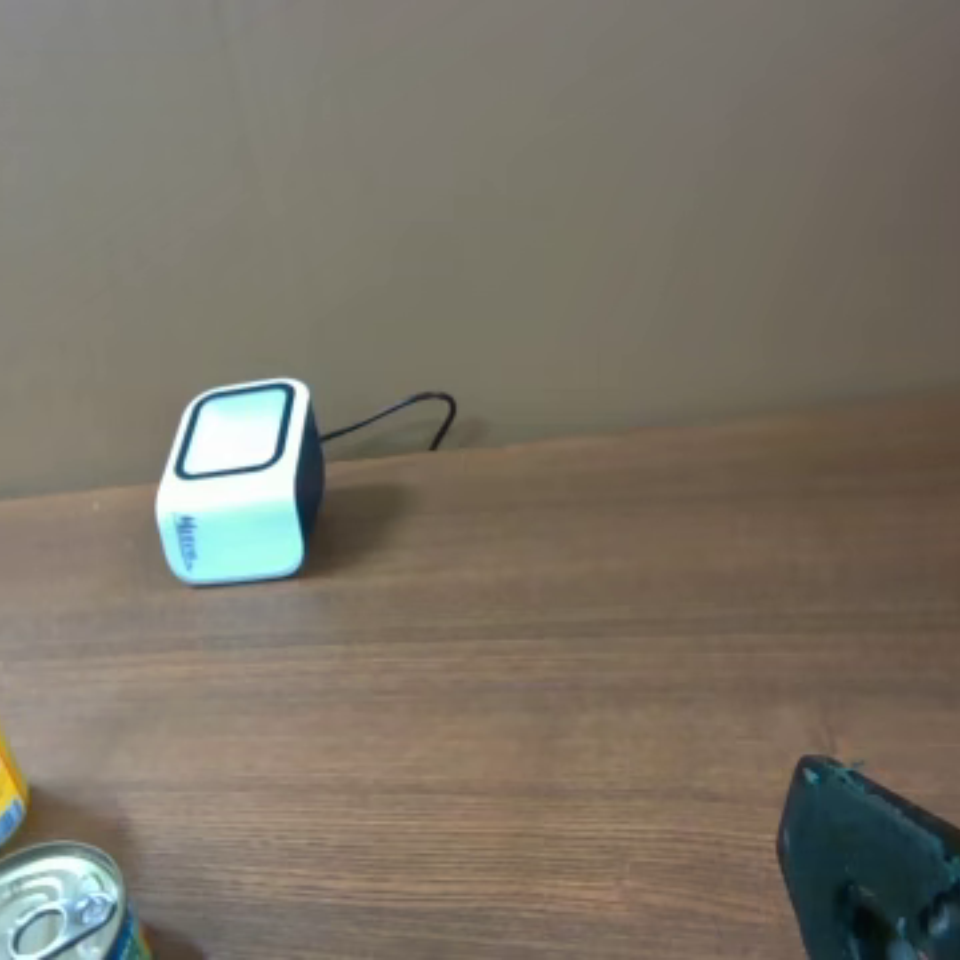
<question>Forward gap along the gripper's axis between gripper tips and the tin can at pixel [38, 908]? Measure in centimeters.</question>
<answer>13.4</answer>
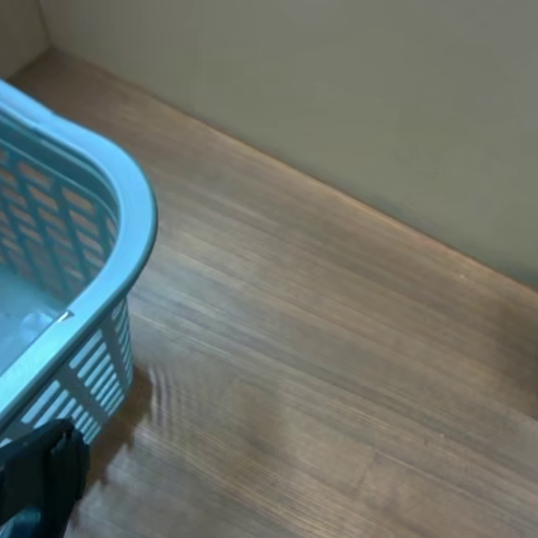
<question>Forward gap along the gripper's axis between gripper tips and the basket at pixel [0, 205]? Measure in centimeters.</question>
<answer>29.4</answer>
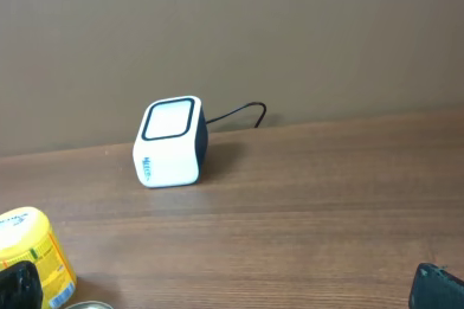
<question>Forward gap along the gripper's axis between gripper tips and the white barcode scanner? Measure in centimeters.</question>
<answer>40.9</answer>
